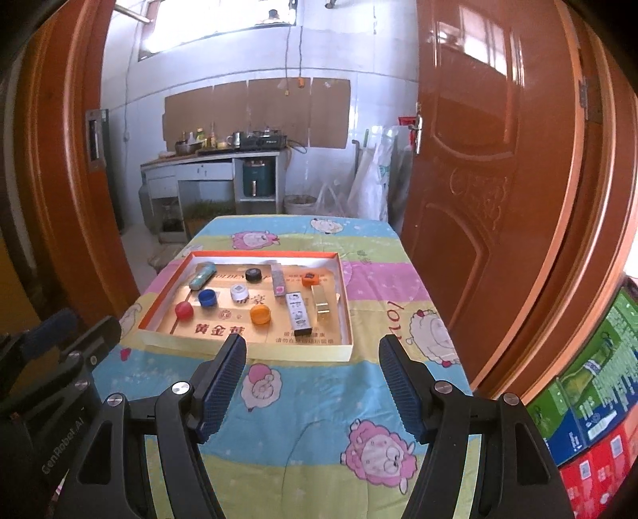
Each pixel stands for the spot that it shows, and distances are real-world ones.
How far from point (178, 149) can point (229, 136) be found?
20.37 inches

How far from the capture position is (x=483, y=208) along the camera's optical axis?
544mm

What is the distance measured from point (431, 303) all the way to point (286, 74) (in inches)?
86.06

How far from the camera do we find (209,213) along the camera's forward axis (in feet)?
6.227

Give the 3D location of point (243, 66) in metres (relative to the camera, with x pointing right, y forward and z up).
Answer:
(-0.633, 1.545, 1.840)

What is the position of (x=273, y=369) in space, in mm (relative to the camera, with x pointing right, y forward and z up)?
(-50, 285, -118)

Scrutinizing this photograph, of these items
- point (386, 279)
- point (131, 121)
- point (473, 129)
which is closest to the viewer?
point (386, 279)

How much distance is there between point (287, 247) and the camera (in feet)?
1.803

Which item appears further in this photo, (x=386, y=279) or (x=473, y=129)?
(x=473, y=129)

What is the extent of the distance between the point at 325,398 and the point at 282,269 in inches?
10.61

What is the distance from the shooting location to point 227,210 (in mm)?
1913

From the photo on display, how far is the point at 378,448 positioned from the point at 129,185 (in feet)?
10.269

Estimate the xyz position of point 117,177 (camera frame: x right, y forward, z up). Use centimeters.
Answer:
(-230.3, 203.0, 112.2)

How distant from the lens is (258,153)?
1.517m

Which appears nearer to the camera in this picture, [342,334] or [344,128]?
[342,334]

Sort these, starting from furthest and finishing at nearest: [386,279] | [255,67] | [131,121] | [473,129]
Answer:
[131,121] → [255,67] → [473,129] → [386,279]

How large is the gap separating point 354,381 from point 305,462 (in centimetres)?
11.5

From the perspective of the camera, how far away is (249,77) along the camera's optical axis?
5.283 ft

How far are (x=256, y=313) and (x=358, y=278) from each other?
0.206m

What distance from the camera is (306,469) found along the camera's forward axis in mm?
182

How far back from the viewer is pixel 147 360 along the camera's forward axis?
0.270 meters

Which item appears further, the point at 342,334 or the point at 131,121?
the point at 131,121

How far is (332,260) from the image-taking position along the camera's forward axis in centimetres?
47.2
